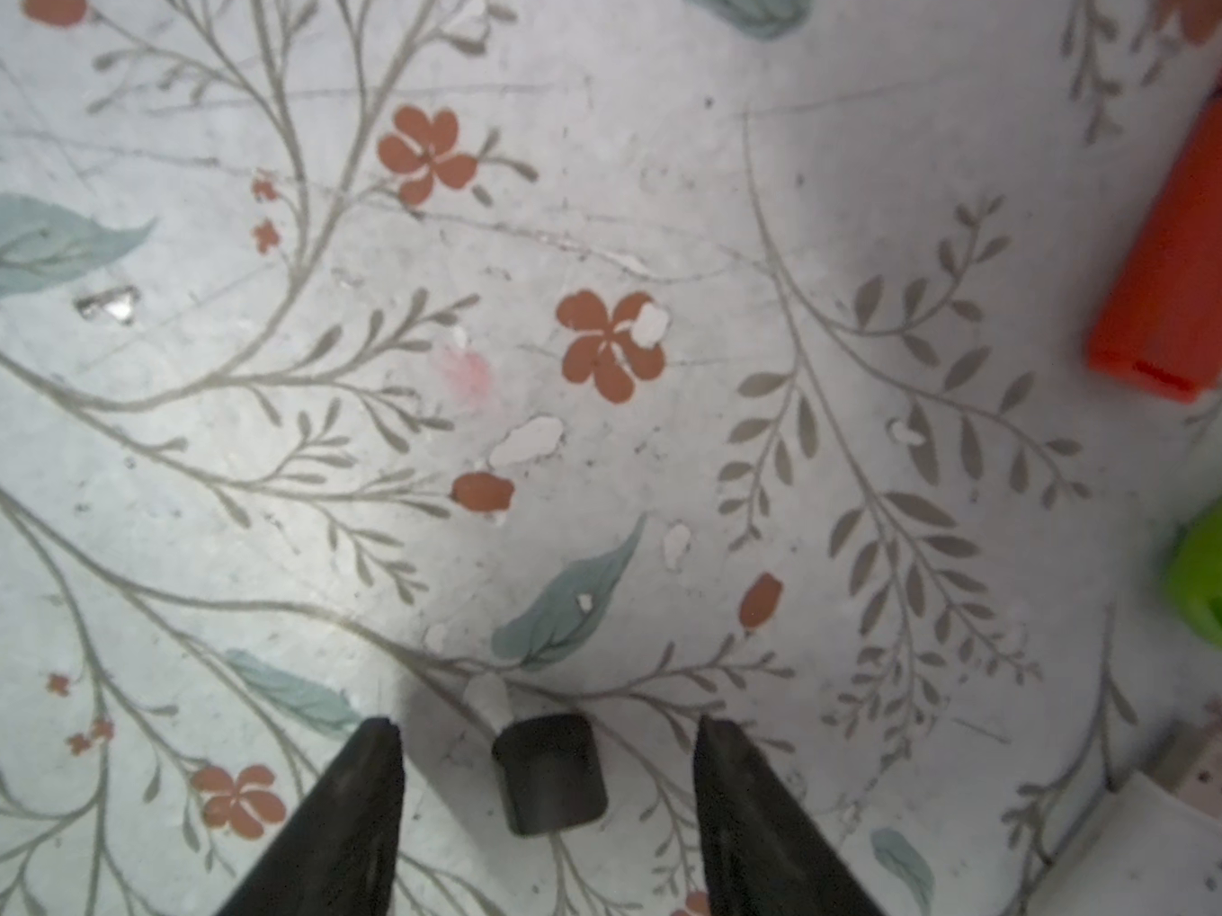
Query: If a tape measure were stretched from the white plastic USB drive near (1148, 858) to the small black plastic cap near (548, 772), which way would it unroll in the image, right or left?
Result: left
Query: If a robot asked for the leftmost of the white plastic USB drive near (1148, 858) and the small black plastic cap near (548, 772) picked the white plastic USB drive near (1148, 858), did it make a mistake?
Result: yes
